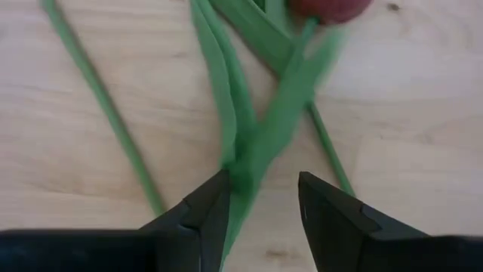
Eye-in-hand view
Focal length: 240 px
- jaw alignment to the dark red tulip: 3 centimetres to the right and 7 centimetres up
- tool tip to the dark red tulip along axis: 2 centimetres
